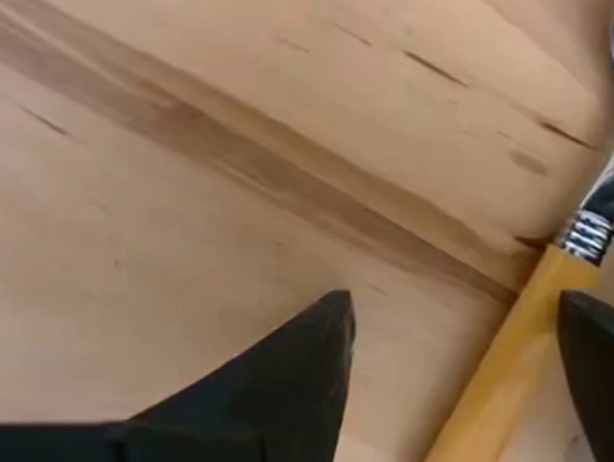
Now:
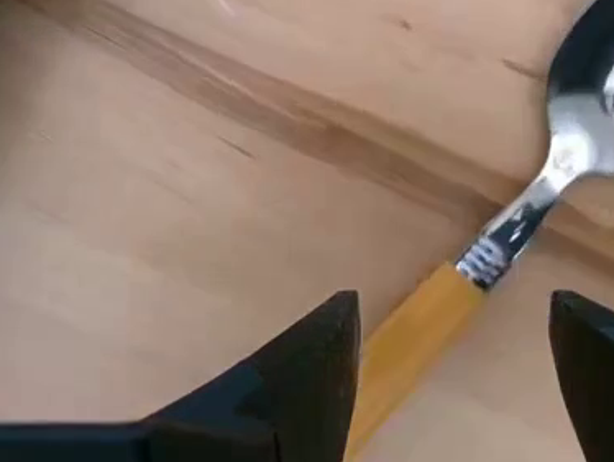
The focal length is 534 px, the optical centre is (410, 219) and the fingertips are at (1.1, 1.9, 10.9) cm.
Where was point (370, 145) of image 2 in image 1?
[228, 134]
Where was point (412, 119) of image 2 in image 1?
[285, 109]
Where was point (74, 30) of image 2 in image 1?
out of view
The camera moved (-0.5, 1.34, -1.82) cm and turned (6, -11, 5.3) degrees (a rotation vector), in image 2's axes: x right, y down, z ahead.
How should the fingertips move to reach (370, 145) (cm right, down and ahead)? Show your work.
In image 1: (228, 134)
Lens distortion: small
With the camera's turn undone = (228, 134) rotated by (-6, 11, -5.3) degrees = (334, 205)
Disparity in y = 205 - 145 = 60 px
Pixels from centre = 205 - 219 = -14 px
Depth = (focal length * move down - pixels from centre * move ahead) / disparity = (534 * 1.34 - (-14) * (-1.82)) / 60 = (715.56 - 25.48) / 60 = 690.08 / 60 = 11.5 cm
Right of the camera = (x - centre x) * depth / focal length = (370 - 410) * 11.5 / 534 = -0.9 cm
Down from the camera = (y - centre y) * depth / focal length = (145 - 219) * 11.5 / 534 = -1.6 cm
From the fingertips = (right, down, depth) - fingertips = (-0.9, -1.6, 11.5) - (1.1, 1.9, 10.9) = (-2.0, -3.5, 0.6) cm
Between the fingers? no
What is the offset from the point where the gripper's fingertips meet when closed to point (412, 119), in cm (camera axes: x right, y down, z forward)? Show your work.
In image 1: (285, 109)
Lens distortion: small
With the camera's turn undone = (285, 109) rotated by (-6, 11, -5.3) degrees = (384, 175)
Disparity in y = 175 - 119 = 56 px
Pixels from centre = 175 - 219 = -44 px
Depth = (focal length * move down - pixels from centre * move ahead) / disparity = (534 * 1.34 - (-44) * (-1.82)) / 56 = (715.56 - 80.08) / 56 = 635.48 / 56 = 11.3 cm
Right of the camera = (x - centre x) * depth / focal length = (412 - 410) * 11.3 / 534 = 0.0 cm
Down from the camera = (y - centre y) * depth / focal length = (119 - 219) * 11.3 / 534 = -2.1 cm
From the fingertips = (right, down, depth) - fingertips = (0.0, -2.1, 11.3) - (1.1, 1.9, 10.9) = (-1.1, -4.0, 0.4) cm
Between the fingers? no
